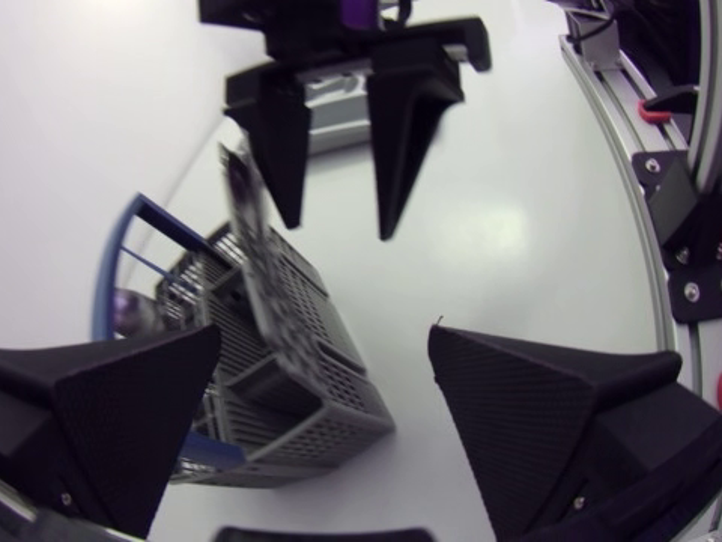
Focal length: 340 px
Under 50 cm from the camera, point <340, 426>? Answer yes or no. Yes.
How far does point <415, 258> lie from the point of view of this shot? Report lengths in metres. 0.343 m.
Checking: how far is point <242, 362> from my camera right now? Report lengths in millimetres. 240 mm.
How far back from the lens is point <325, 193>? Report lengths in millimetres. 462 mm.
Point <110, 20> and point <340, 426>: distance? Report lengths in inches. 40.6 in.
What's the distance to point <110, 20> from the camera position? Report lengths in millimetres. 523 mm.
